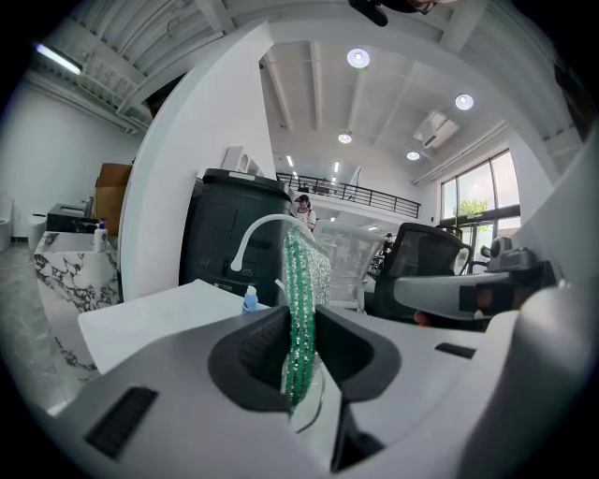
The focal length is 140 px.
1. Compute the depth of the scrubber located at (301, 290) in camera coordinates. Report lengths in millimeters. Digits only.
103
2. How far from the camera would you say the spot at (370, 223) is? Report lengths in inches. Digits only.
225.0
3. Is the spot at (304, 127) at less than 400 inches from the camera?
Yes.
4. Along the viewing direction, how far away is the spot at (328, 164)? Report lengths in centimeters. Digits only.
561.4
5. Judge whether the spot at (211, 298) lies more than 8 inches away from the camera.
Yes.
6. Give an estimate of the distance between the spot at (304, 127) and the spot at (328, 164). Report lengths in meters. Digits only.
1.792
